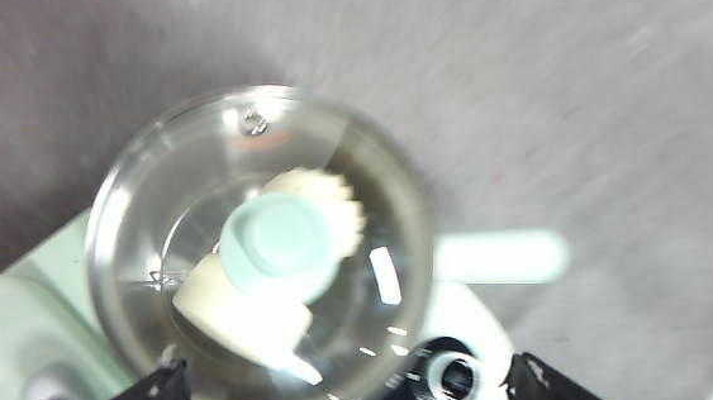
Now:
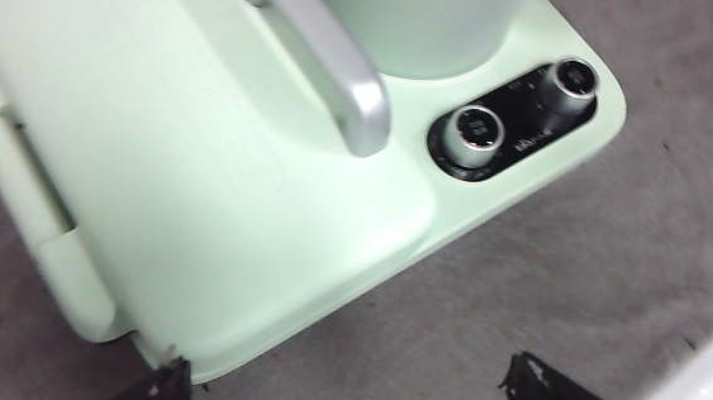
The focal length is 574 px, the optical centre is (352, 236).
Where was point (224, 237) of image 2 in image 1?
out of view
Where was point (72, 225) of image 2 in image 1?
out of view
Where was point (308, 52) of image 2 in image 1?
out of view
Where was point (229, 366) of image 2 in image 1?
out of view
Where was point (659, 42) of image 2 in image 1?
[555, 200]
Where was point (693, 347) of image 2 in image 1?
out of view
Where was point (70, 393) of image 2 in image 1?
out of view
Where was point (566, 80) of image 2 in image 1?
[447, 387]
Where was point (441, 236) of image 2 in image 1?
out of view
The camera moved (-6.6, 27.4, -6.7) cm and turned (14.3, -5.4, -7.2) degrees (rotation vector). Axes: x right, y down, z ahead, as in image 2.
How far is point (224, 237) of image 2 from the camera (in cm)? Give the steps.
Same point in image 1: out of view, so can't triangulate
Estimated depth ≈ 27.3 cm
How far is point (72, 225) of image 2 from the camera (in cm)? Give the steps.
Same point in image 1: out of view, so can't triangulate
Estimated depth ≈ 28.2 cm
